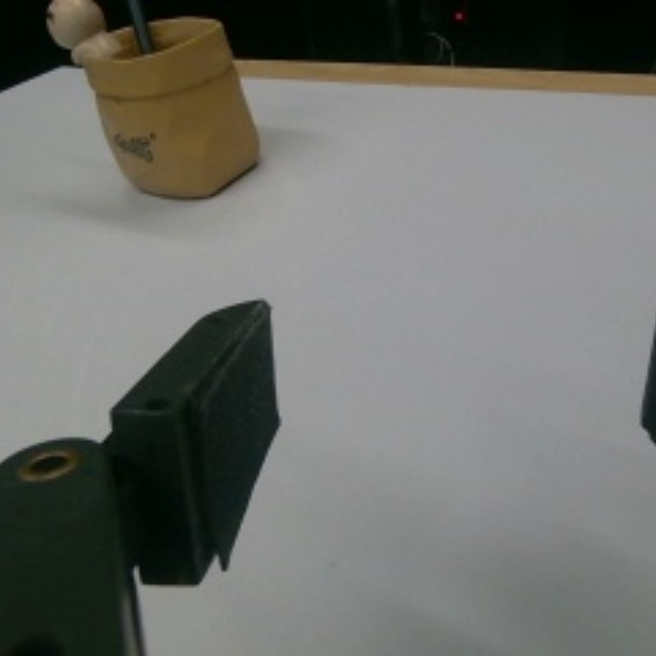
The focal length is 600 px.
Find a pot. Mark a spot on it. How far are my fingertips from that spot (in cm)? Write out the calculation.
Where the fingertips would meet: pixel (461, 362), depth: about 11.2 cm
Pot: pixel (173, 107), depth: about 29.5 cm
Forward = object depth - fingertip depth = 29.5 - 11.2 = 18.3 cm
Right of the fingertips: about -12.9 cm
Down from the fingertips: about -11.6 cm
Straight-line distance = sqrt(forward^2 + right^2 + down^2) = sqrt(18.3^2 + (-12.9)^2 + (-11.6)^2) = 25.2 cm
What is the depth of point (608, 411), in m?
0.18
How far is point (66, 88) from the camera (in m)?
0.53
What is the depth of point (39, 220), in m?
0.34
